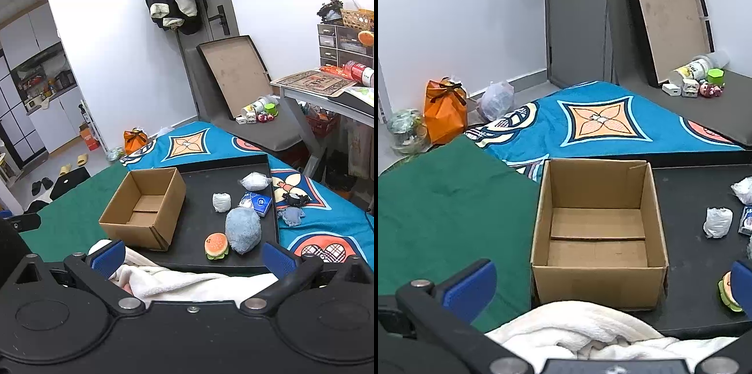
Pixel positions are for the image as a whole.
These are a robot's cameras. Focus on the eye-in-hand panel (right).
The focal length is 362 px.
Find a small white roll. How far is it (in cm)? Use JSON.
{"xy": [717, 222], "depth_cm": 53.3}
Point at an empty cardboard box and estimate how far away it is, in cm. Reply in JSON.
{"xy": [600, 228], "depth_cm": 54.7}
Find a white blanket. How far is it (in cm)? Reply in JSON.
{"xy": [580, 329], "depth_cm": 33.7}
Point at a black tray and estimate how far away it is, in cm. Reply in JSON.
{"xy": [692, 264], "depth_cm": 51.4}
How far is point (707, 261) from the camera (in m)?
0.517
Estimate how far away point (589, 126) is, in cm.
79.5
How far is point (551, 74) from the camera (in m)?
2.010
